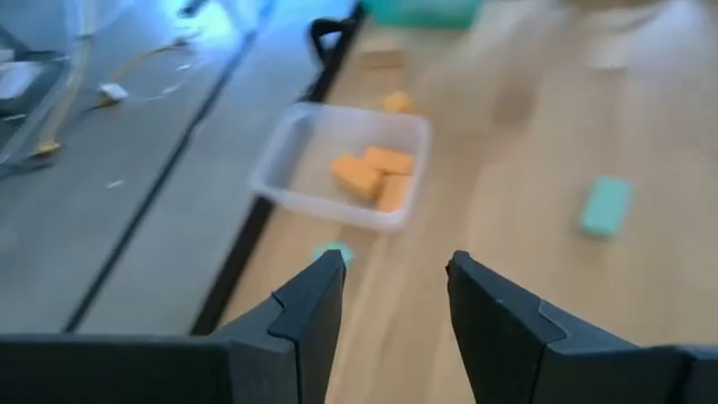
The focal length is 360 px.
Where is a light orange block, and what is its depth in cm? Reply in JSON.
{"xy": [393, 196], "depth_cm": 42.8}
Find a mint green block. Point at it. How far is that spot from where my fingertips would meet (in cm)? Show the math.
Where the fingertips would meet: at (396, 269), depth ~ 11.0 cm
Mint green block: at (607, 208), depth ~ 36.4 cm
Forward = object depth - fingertip depth = 36.4 - 11.0 = 25.4 cm
Right of the fingertips ~ 23.8 cm
Down from the fingertips ~ -1.7 cm
Distance = sqrt(forward**2 + right**2 + down**2) = sqrt(25.4**2 + 23.8**2 + (-1.7)**2) = 34.8 cm
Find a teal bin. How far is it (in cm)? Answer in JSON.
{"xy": [450, 17], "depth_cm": 56.7}
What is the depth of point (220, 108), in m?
1.953
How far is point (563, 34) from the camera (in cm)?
51.2
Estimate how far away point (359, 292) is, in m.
0.399
